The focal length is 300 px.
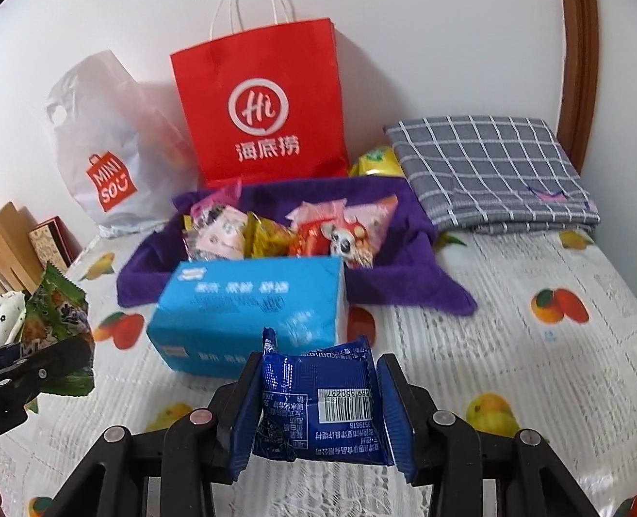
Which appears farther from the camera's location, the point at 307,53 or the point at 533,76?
the point at 533,76

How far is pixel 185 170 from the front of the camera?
44.7 centimetres

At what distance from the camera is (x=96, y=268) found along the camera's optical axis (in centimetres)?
39.1

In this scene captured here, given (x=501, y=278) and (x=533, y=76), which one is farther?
(x=533, y=76)

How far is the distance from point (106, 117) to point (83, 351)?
36.8 centimetres

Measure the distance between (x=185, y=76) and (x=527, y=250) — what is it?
51.4 cm

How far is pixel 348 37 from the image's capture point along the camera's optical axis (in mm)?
386

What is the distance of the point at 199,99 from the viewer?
36.0cm

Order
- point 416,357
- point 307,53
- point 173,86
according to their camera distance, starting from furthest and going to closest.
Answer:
point 173,86 > point 307,53 > point 416,357

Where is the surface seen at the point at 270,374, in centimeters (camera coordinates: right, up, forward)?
(-1.7, -4.0, 9.7)

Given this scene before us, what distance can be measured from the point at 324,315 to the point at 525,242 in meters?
0.303

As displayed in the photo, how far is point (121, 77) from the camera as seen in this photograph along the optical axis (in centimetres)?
32.3

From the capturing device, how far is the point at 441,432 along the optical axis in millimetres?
64

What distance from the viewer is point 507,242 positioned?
32.9 cm

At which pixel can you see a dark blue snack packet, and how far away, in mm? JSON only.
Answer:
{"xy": [321, 415], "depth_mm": 90}

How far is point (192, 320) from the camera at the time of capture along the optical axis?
20.6 cm

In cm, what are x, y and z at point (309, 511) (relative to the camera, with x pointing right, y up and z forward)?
(-0.6, -15.6, 13.6)

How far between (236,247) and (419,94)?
1.315 ft
